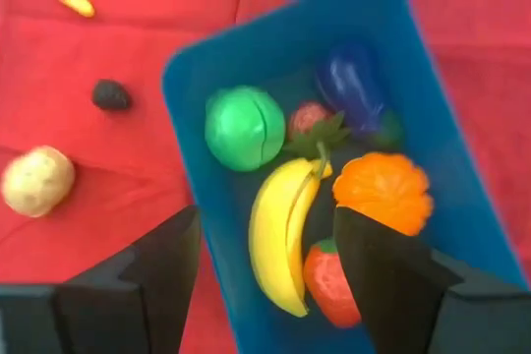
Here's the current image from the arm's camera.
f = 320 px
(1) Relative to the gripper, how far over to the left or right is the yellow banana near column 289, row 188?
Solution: right by 2 centimetres
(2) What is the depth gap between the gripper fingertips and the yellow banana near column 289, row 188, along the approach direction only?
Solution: 8 centimetres
